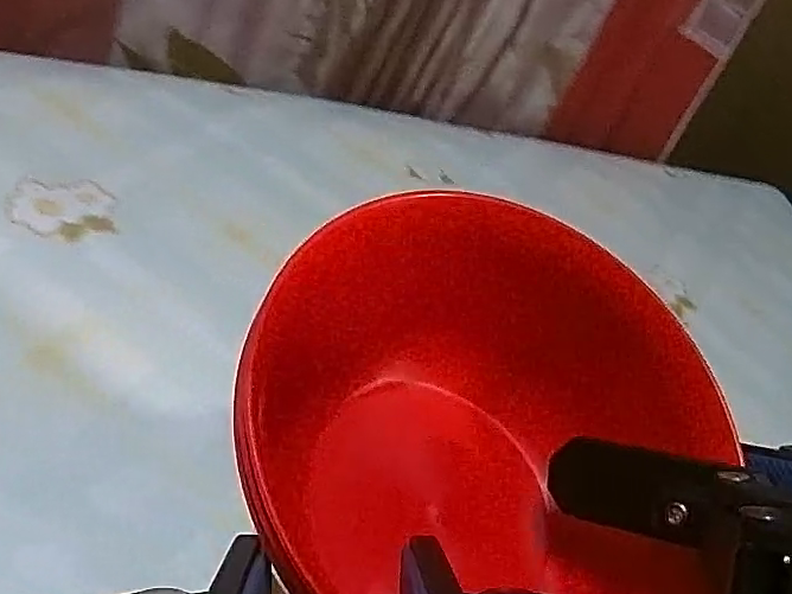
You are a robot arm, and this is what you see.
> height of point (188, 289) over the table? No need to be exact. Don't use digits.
Zero centimetres.
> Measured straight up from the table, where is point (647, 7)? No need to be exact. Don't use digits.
Nine centimetres.
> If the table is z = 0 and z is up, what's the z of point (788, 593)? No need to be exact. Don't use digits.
Fifteen centimetres.
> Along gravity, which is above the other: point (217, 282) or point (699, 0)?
Point (699, 0).
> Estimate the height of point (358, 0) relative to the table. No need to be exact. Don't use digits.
Three centimetres.
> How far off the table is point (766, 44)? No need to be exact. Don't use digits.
Ten centimetres.
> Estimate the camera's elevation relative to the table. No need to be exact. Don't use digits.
Twenty-five centimetres.
